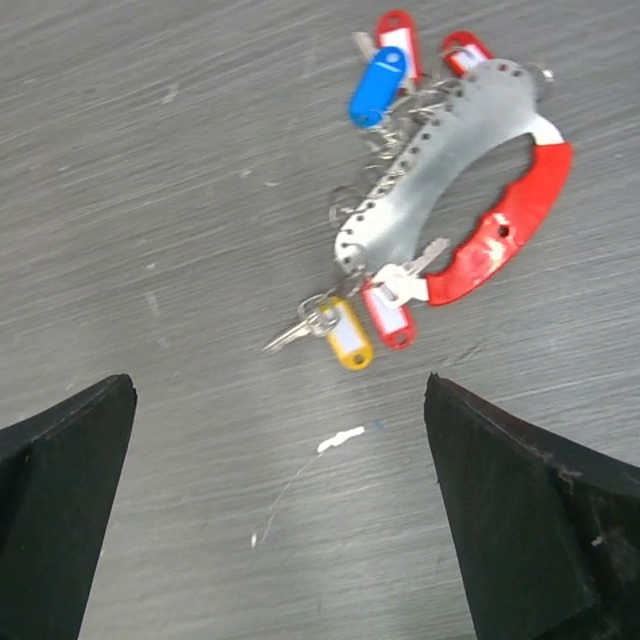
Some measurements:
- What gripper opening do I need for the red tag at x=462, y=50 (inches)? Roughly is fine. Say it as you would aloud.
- one inch
